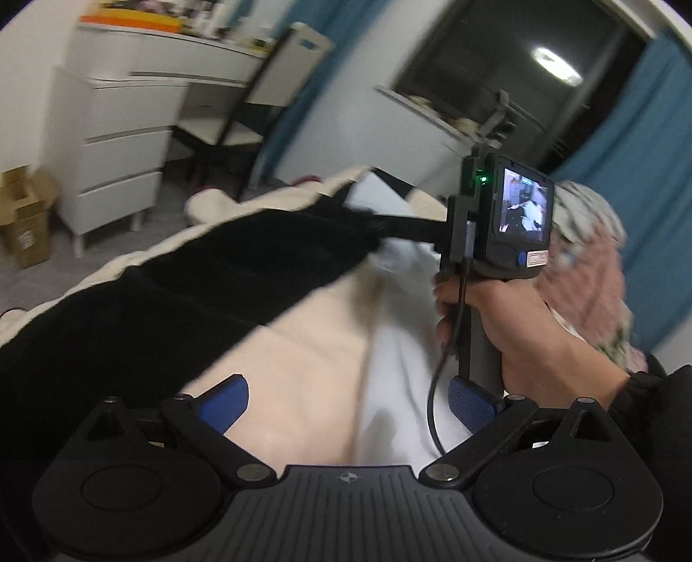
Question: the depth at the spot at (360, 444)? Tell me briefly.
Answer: The spot at (360, 444) is at a depth of 0.19 m.

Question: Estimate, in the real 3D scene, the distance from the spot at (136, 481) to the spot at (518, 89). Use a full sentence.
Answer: In the real scene, the spot at (136, 481) and the spot at (518, 89) are separated by 1.99 m, point to point.

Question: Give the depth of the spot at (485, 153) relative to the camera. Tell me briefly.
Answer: The depth of the spot at (485, 153) is 0.20 m.

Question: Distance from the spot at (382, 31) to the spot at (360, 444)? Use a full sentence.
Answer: The 3D distance between the spot at (360, 444) and the spot at (382, 31) comes to 1.93 m.

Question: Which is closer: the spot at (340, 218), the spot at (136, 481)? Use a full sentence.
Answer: Looking at the spot at (340, 218) and the spot at (136, 481), the camera sits closer to the spot at (136, 481).

